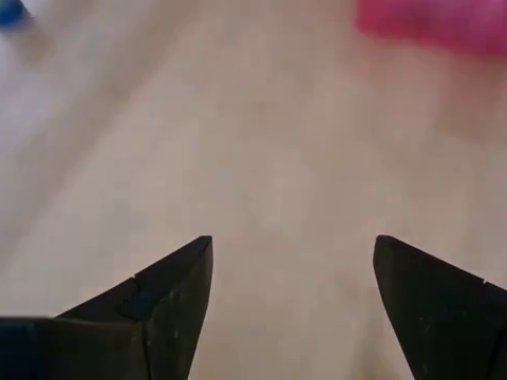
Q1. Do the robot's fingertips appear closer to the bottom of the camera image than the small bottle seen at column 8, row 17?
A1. Yes.

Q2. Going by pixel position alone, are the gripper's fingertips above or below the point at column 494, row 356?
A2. In the picture, the gripper's fingertips are above the point at column 494, row 356.

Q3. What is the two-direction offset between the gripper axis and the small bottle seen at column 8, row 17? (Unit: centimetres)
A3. Go 23.5 cm to the left and 10.2 cm up.

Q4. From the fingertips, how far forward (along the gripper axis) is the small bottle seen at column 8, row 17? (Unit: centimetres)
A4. Something like 25.1 cm.

